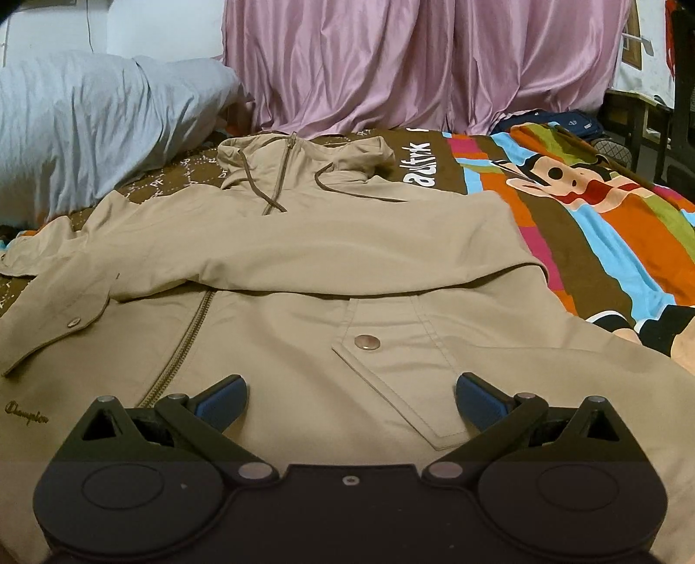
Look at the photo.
### I want to know how far the spot at (438, 108) is from the camera. (in cm) Use a full sentence.
From the look of it, the spot at (438, 108) is 101.3 centimetres from the camera.

### Does this frame include the tan hooded jacket?
Yep

### Find the depth of the colourful cartoon bedcover at pixel (608, 208). (in cm) Use a full sentence.
In camera coordinates, the colourful cartoon bedcover at pixel (608, 208) has a depth of 38.6 centimetres.

### Do you have the snap pocket in sight?
Yep

